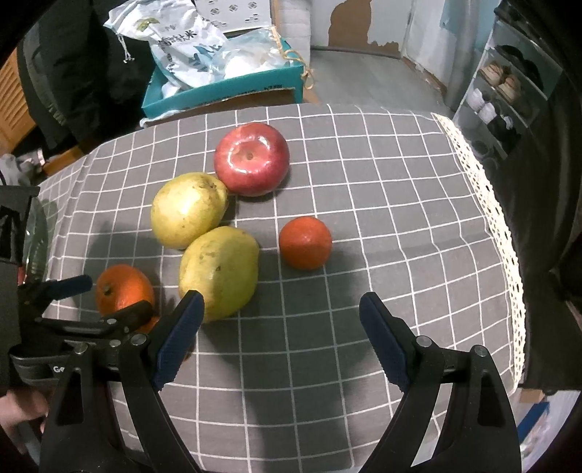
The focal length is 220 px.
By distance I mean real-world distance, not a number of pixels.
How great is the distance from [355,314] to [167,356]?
0.532 feet

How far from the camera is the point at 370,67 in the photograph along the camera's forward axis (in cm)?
103.5

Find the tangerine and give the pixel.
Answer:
(306, 247)

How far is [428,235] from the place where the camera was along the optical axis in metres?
0.20

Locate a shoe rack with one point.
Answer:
(509, 91)

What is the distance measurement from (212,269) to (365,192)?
0.18 meters

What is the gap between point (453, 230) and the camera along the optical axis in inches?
7.68

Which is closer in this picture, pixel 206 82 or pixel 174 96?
pixel 174 96

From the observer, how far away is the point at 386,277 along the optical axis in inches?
7.61

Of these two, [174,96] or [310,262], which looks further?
[174,96]

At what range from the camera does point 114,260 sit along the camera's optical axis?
209 millimetres

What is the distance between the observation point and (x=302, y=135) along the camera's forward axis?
0.836 ft

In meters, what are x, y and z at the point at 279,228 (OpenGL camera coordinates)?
(-0.002, 0.007, -0.225)

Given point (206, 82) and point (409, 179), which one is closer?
point (409, 179)

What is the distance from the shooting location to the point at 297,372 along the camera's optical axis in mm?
163

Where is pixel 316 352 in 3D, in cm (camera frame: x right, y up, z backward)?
(3.0, -9.9, -17.2)

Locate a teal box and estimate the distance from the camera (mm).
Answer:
(218,91), 374 mm

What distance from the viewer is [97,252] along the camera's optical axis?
209 millimetres

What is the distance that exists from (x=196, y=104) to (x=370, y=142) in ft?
1.17

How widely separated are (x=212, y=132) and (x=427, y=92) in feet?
4.60
